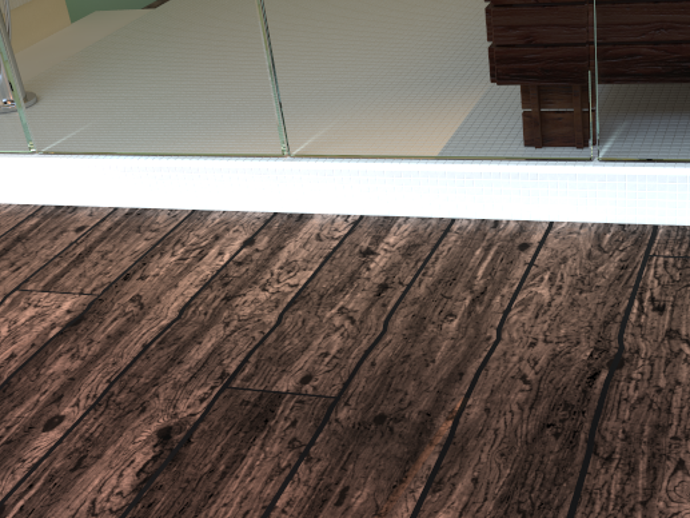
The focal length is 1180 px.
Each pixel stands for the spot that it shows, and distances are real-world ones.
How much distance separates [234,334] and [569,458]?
731 millimetres

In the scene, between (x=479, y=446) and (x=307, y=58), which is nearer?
(x=479, y=446)

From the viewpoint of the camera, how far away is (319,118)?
2.61 meters

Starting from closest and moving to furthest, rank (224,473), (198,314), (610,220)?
(224,473) → (198,314) → (610,220)

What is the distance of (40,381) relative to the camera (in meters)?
2.15

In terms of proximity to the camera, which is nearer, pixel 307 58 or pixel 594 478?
pixel 594 478

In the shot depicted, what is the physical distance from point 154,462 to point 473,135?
3.40 feet

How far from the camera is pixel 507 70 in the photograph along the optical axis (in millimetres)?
2411

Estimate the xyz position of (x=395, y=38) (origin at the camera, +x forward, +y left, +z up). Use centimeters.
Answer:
(246, -10, 46)

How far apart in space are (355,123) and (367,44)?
0.61 feet

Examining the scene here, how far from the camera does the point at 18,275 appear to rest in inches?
102

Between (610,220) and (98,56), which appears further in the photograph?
(98,56)

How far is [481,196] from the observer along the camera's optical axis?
2.54m

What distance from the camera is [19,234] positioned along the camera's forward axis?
9.20 ft

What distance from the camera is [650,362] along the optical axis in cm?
197

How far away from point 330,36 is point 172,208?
616 millimetres

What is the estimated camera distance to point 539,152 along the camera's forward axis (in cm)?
248

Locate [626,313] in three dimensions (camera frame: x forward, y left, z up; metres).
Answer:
(2.13, -0.50, -0.10)

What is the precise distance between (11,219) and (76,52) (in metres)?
0.46

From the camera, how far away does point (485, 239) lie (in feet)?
8.13

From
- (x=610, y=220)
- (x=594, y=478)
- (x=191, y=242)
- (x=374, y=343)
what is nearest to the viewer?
(x=594, y=478)

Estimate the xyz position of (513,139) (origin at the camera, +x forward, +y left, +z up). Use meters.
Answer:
(2.48, -0.35, 0.25)

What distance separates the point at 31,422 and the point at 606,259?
113 cm
